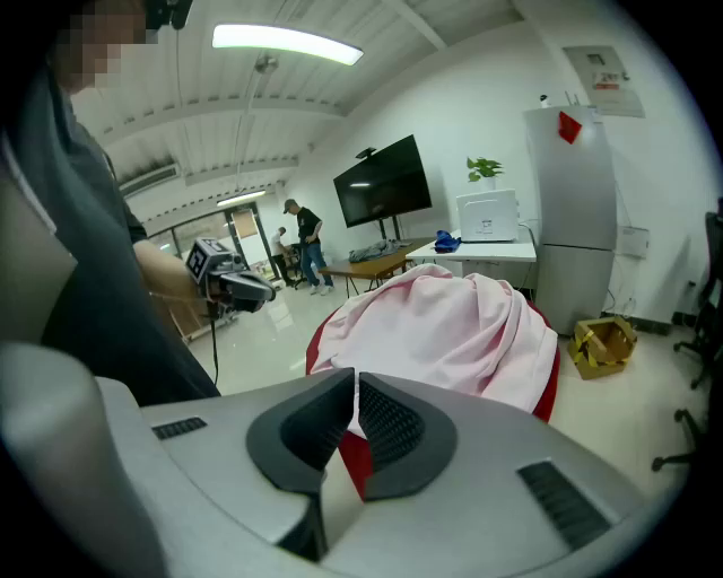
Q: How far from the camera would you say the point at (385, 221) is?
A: ~86.2 in
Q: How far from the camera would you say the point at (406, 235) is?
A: ~81.2 in
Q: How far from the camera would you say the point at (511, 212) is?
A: ~22.9 in
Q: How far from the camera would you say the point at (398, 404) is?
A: ~2.9 in
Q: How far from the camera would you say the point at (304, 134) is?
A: ~86.1 in
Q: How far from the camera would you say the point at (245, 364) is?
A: ~54.8 in
